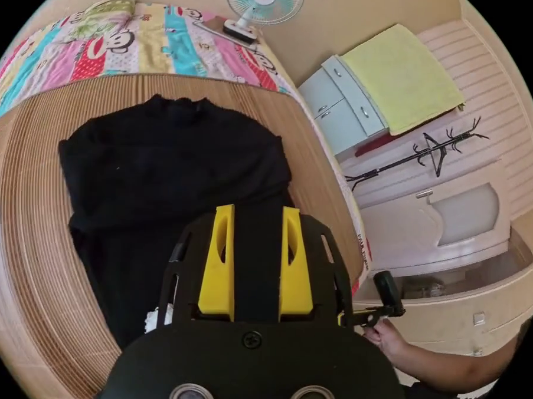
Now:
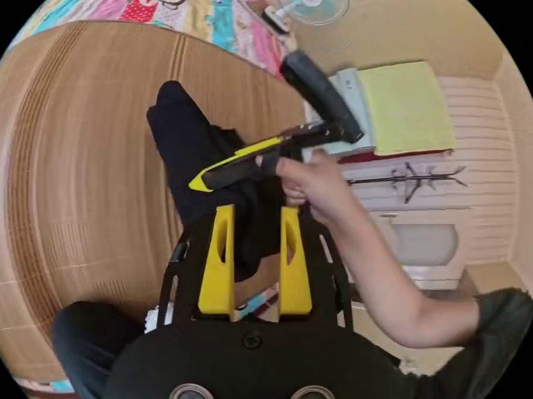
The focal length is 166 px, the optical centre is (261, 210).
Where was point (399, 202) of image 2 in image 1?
[431, 177]
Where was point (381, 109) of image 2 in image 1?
[379, 87]
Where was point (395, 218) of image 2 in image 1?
[432, 195]
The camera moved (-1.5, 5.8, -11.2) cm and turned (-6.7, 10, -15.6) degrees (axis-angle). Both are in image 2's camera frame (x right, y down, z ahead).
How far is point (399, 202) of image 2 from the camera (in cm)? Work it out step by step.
Same point in image 1: (431, 177)
Lens distortion: too large to triangulate
Estimated depth ≈ 162.0 cm
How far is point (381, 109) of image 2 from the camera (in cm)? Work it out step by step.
Same point in image 1: (379, 87)
Lens distortion: too large to triangulate
Estimated depth ≈ 128.3 cm
